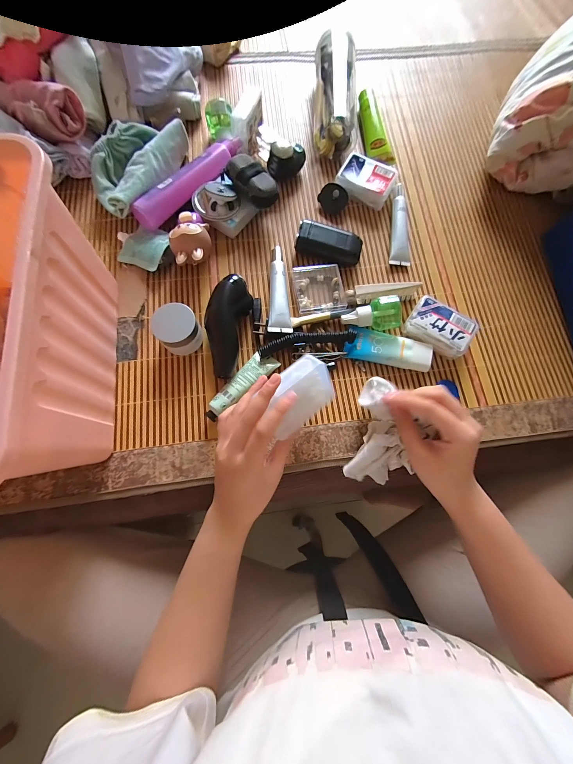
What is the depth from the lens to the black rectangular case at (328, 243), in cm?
42.7
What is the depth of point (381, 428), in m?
0.314
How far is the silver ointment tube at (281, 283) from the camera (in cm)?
39.3
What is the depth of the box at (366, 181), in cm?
45.5
